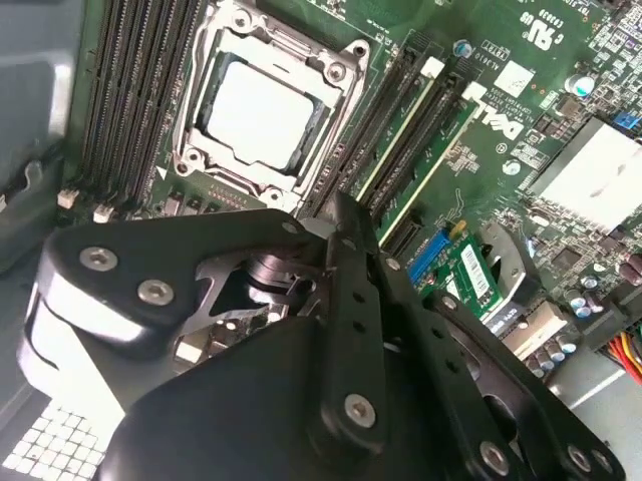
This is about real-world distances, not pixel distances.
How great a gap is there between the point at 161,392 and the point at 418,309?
6.6 cm

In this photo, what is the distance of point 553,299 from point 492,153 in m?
0.103

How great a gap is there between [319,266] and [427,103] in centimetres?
10.7

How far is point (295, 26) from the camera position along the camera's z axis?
173mm

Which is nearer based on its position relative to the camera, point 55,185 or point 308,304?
point 308,304

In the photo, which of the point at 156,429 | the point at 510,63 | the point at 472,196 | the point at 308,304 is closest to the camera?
the point at 156,429

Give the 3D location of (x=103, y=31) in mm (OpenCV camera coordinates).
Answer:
(-99, -95, 181)

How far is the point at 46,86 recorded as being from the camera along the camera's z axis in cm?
18.6

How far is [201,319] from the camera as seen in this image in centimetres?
9.6

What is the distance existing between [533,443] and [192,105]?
0.188 m

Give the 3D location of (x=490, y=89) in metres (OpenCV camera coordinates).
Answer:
(0.077, -0.067, 0.179)

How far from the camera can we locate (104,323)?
6.8 cm

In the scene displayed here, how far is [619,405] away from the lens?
0.215 metres

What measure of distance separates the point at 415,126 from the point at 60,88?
0.174 meters

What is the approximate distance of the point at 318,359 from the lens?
76 millimetres

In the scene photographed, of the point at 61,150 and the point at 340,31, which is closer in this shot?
the point at 340,31

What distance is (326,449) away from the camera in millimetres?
61

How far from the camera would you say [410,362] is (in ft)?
0.299

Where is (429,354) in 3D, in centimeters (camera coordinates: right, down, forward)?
(2.4, 2.5, 8.6)

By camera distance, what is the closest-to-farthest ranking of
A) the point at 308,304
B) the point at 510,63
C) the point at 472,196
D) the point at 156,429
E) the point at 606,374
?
the point at 156,429 < the point at 308,304 < the point at 510,63 < the point at 472,196 < the point at 606,374

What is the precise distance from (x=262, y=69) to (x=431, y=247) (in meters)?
0.125

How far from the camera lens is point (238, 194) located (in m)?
0.219
